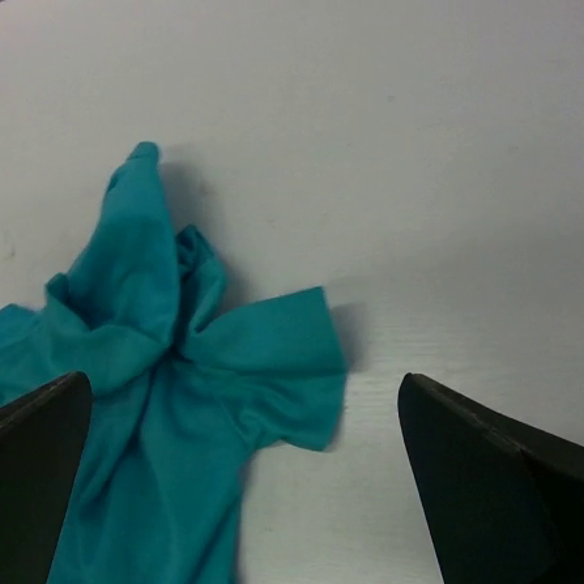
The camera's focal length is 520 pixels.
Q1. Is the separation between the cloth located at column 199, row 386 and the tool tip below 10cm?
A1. No.

